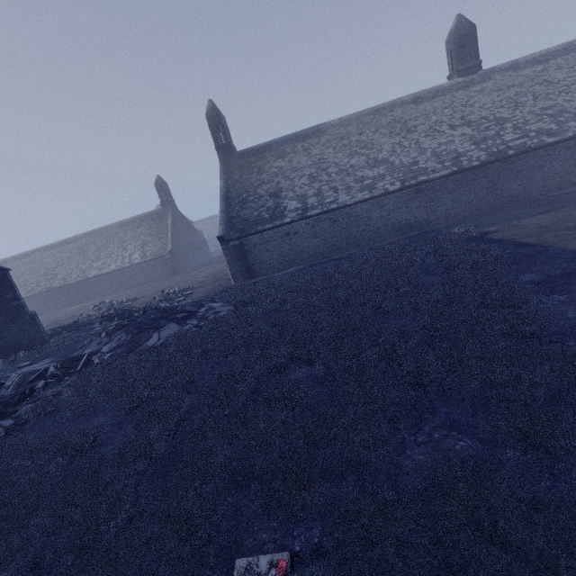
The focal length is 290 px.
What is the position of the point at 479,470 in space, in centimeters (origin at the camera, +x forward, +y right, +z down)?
(299, 199, 189)

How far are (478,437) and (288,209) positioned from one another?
16.7 metres

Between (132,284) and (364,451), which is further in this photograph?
(132,284)

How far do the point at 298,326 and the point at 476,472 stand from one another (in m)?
5.49

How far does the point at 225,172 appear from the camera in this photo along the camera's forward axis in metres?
22.1

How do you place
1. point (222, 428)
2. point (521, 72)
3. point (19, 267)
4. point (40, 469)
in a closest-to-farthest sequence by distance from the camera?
point (222, 428), point (40, 469), point (521, 72), point (19, 267)

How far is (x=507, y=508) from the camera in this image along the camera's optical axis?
99.7 inches

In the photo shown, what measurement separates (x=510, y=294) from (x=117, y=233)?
44.6 m

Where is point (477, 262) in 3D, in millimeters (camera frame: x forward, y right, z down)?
(8633, 5679, -769)

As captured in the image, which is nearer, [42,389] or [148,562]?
[148,562]

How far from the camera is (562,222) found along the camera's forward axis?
37.1 ft

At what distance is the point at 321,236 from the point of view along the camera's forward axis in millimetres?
18406

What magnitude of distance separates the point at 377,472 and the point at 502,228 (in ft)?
45.4

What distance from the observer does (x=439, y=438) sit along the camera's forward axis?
152 inches

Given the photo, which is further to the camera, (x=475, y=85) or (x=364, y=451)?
(x=475, y=85)

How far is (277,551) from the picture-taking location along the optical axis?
3.13m

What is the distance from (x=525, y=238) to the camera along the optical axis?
1073 centimetres

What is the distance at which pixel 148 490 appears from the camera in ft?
13.4

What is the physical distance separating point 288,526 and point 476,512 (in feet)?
6.55

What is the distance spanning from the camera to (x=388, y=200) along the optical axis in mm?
17688

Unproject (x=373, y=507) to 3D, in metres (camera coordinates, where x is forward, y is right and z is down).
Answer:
(2.98, 0.88, 2.27)

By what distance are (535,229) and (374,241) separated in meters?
8.18

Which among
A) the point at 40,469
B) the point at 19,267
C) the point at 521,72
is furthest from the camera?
the point at 19,267
